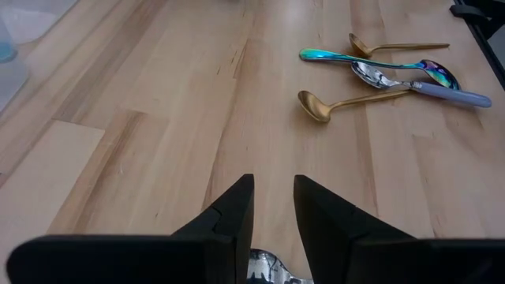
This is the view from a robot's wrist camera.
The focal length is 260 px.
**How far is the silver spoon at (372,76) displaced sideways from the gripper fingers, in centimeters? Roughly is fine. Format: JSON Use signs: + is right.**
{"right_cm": 12}

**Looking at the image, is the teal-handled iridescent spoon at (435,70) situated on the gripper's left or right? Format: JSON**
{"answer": "right"}

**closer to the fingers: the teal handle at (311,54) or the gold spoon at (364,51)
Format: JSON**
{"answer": "teal handle"}

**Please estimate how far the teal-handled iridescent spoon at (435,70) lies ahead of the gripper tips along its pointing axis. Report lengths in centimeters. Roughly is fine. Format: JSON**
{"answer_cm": 22}

